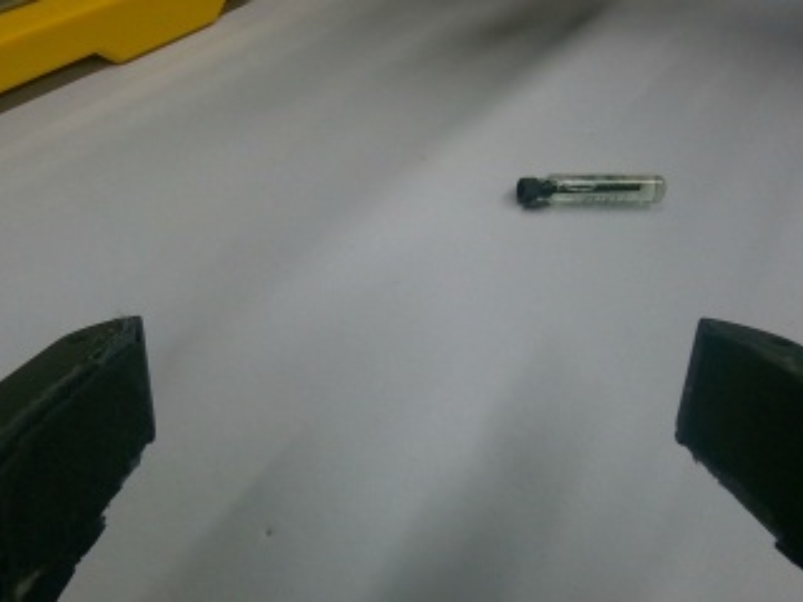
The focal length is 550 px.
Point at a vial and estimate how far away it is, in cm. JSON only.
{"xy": [563, 189], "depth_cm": 18.3}
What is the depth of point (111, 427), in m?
0.069
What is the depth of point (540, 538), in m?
0.125
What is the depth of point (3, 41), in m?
0.175
